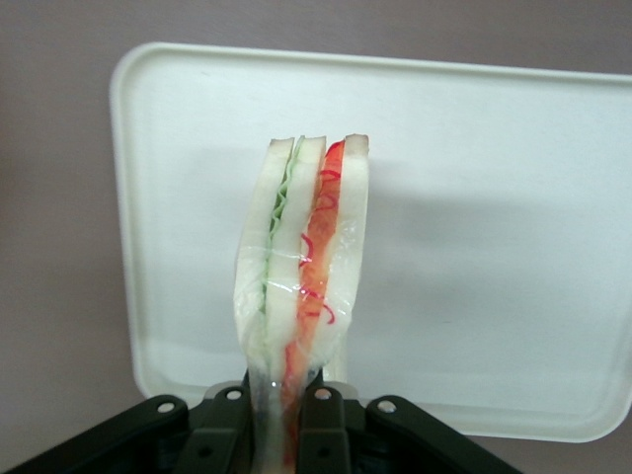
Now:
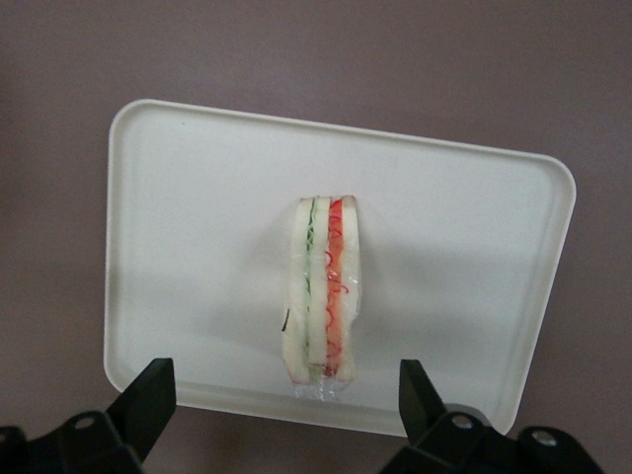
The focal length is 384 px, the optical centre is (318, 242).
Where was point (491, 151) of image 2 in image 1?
[613, 83]
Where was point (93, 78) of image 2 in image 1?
[81, 19]
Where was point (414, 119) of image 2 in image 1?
[510, 47]
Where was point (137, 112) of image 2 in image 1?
[146, 62]
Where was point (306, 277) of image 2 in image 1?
moved
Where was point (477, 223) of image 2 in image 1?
[588, 180]
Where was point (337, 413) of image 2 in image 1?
hidden
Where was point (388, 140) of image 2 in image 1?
[475, 78]
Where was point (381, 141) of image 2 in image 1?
[466, 80]
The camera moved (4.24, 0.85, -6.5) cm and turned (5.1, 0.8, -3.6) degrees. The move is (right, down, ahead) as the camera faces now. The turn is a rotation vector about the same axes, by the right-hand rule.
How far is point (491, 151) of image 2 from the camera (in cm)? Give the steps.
Same point in image 1: (613, 83)
Lens distortion: small
Without the rotation = (613, 83) rotated by (-5.1, -0.8, 3.6) degrees = (604, 141)
Parallax in x = 604 − 491 = 113 px
Pixels from centre = 604 − 318 = 286 px
Depth = (focal length × move right − pixels from centre × move ahead) / parallax = (384 × 4.24 − 286 × (-6.5)) / 113 = (1628.16 − (-1859)) / 113 = 3487.16 / 113 = 30.9 cm
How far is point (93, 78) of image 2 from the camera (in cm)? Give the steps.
Same point in image 1: (81, 19)
Lens distortion: small
Without the rotation = (81, 19) rotated by (-5.1, -0.8, 3.6) degrees = (98, 47)
Parallax in y = 47 − 78 = -31 px
Pixels from centre = 47 − 242 = -195 px
Depth = (focal length × move down − pixels from centre × move ahead) / parallax = (384 × 0.85 − (-195) × (-6.5)) / (-31) = (326.4 − 1267.5) / (-31) = -941.1 / (-31) = 30.4 cm
